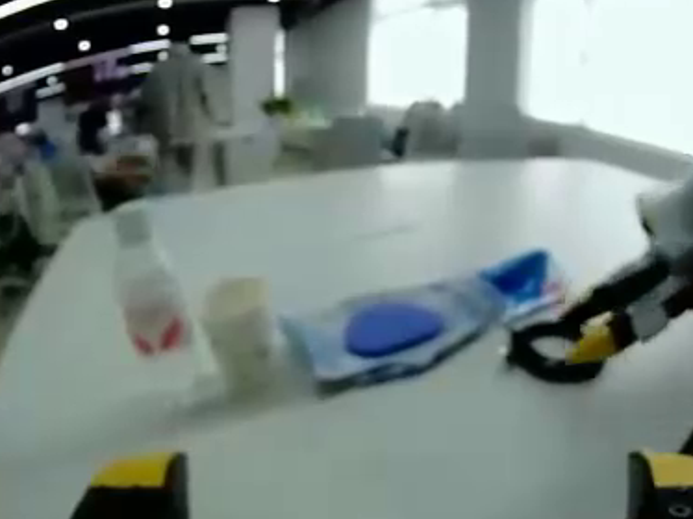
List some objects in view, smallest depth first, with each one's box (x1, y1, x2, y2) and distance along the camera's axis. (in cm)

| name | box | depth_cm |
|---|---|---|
| clear plastic bottle | [113, 206, 195, 397] | 25.6 |
| beige paper cup | [202, 278, 272, 393] | 28.8 |
| blue wet wipes pack | [282, 276, 504, 391] | 41.9 |
| white office chair | [319, 117, 385, 169] | 164.6 |
| white office chair | [400, 100, 458, 161] | 244.4 |
| green potted plant | [261, 96, 296, 119] | 326.5 |

